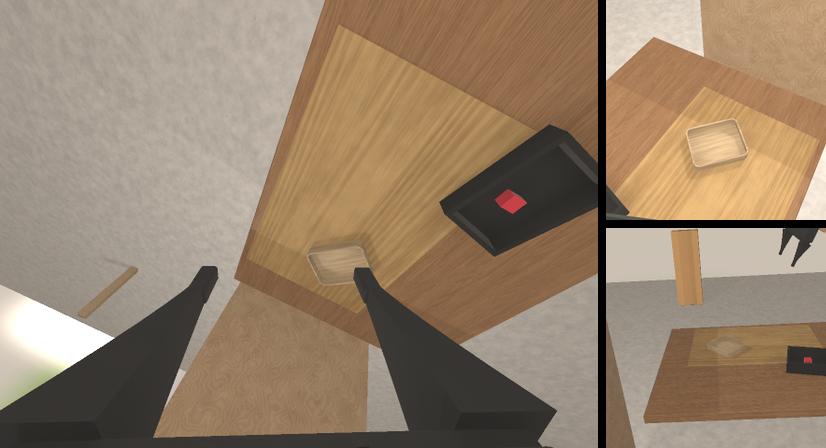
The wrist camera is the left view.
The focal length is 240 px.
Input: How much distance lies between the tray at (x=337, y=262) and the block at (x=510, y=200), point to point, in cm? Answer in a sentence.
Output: The segment joining the tray at (x=337, y=262) and the block at (x=510, y=200) has a length of 30.1 centimetres.
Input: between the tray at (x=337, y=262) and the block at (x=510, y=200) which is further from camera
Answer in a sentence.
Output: In this photo, of the tray at (x=337, y=262) and the block at (x=510, y=200), the more distant one is the tray.
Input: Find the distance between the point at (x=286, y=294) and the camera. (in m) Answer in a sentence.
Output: The z-distance from the camera to the point at (x=286, y=294) is 0.636 metres.
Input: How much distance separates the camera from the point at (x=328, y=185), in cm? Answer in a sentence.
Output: The estimated depth of the point at (x=328, y=185) from the camera is 42.3 centimetres.
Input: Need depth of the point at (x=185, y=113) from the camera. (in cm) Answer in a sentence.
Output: The point at (x=185, y=113) is at a depth of 137.2 centimetres.
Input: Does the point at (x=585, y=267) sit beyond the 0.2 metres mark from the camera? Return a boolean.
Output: True
